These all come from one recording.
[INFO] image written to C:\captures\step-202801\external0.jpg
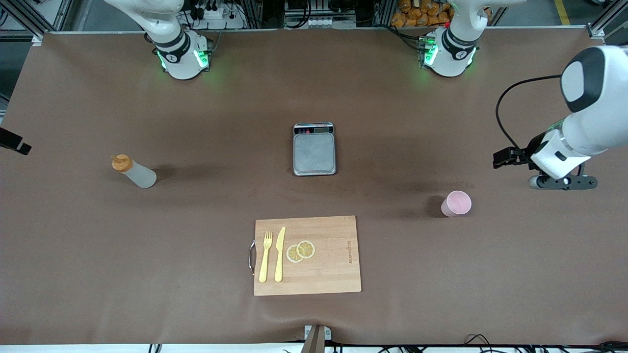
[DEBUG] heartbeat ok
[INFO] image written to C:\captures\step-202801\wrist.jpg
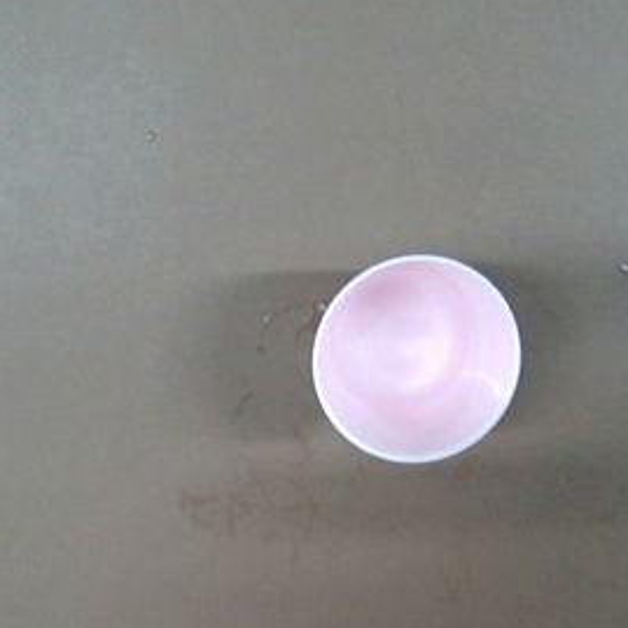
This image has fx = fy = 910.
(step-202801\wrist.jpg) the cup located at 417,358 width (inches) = 3.3
